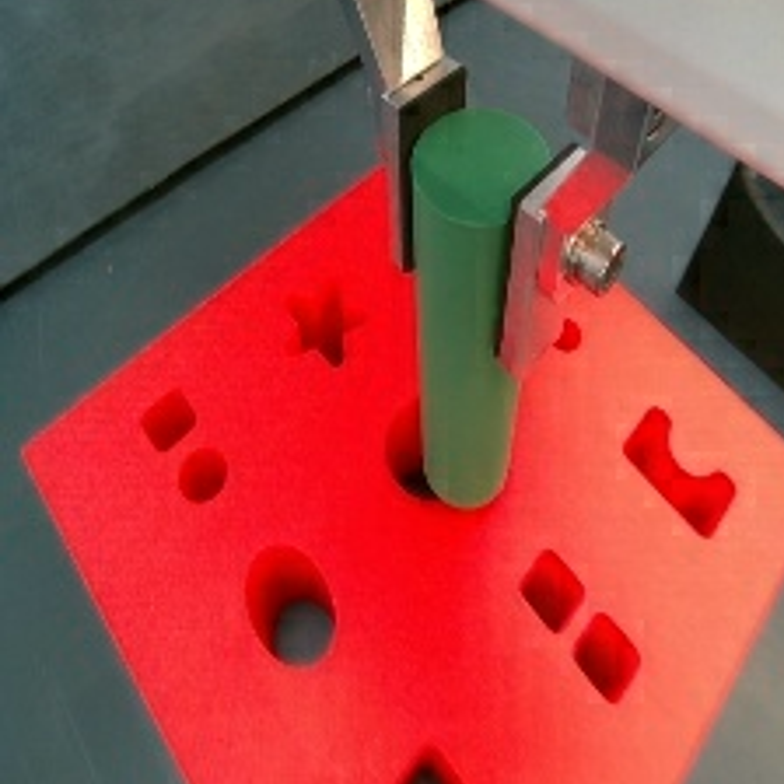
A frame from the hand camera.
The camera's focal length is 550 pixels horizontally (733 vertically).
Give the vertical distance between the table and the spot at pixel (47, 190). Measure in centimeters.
roughly 2.3 cm

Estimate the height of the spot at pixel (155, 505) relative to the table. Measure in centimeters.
roughly 4.9 cm

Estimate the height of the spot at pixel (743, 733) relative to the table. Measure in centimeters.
roughly 0.0 cm

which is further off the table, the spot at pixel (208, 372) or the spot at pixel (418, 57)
the spot at pixel (418, 57)

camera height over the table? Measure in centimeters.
roughly 24.2 cm

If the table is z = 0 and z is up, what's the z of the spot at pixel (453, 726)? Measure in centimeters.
roughly 5.0 cm

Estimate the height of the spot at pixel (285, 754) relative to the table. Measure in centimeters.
roughly 5.0 cm

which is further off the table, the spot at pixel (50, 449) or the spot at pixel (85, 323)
the spot at pixel (50, 449)

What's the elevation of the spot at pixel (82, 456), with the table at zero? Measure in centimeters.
roughly 4.9 cm

